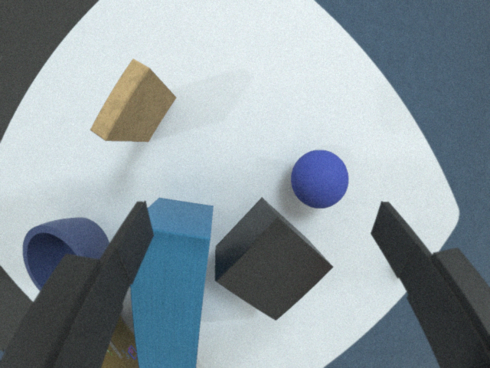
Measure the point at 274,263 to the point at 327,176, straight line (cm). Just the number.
5.9
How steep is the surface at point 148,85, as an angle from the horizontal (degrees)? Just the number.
90
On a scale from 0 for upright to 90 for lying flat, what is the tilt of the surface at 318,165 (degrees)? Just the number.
47
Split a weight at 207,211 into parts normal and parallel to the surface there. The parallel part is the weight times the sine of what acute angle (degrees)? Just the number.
90
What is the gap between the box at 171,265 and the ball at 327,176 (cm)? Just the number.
5.5
